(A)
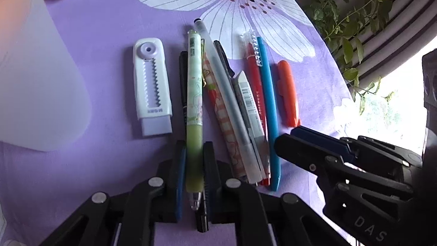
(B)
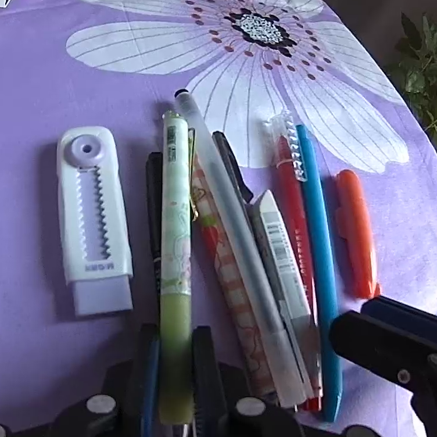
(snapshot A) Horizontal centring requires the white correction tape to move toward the right.
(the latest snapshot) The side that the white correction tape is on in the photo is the left.
